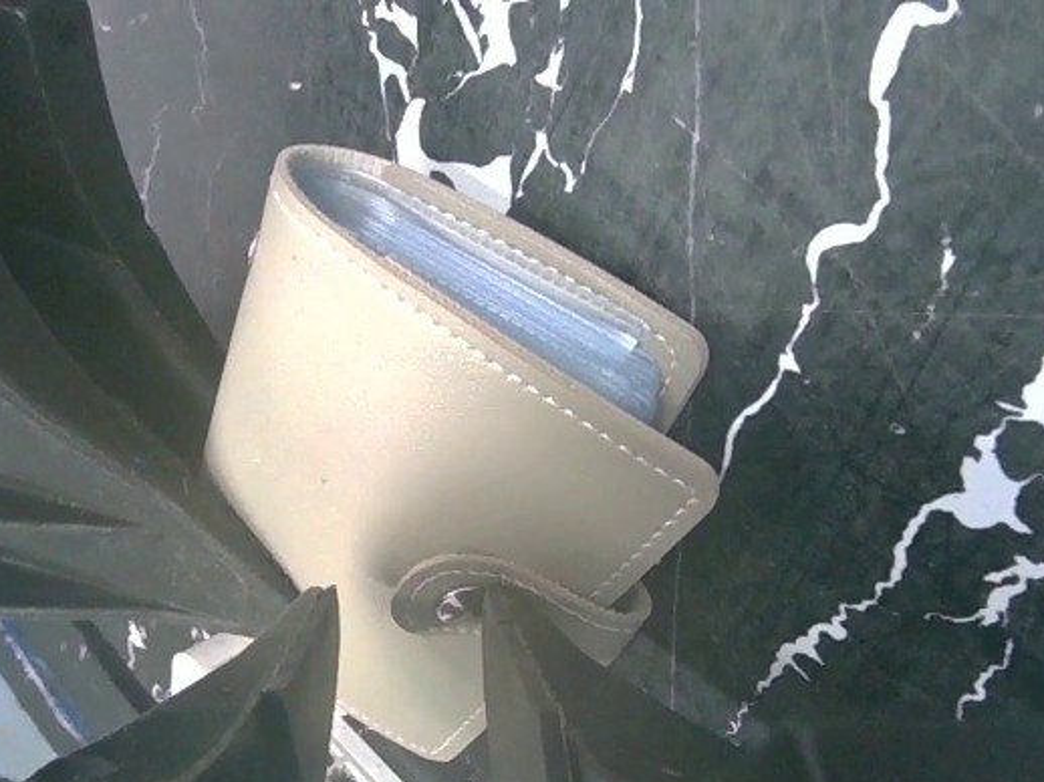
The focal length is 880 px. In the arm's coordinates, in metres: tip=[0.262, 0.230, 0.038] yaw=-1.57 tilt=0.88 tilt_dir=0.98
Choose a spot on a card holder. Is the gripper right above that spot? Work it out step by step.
Card holder: at (446, 462)
Where the gripper would land: (414, 602)
Gap right in the image ≈ 0.005 m
Gap up in the image ≈ 0.026 m
Image right, in the arm's axes = (cos(yaw), sin(yaw)) = (cos(-1.57), sin(-1.57)) = (0.001, -1.000)
Image up, in the arm's axes = (-sin(yaw), cos(yaw)) = (1.000, 0.001)
Move = gap right × image right + gap up × image up = 0.005 × (0.001, -1.000) + 0.026 × (1.000, 0.001) = (0.026, -0.005) m
New position = tip + move = (0.262, 0.230) + (0.026, -0.005) = (0.288, 0.225) m
Length of the move = √(0.026² + (-0.005)²) = 0.026 m
Lined up (within 0.02 m)? 0.026 ≥ 0.02, so no
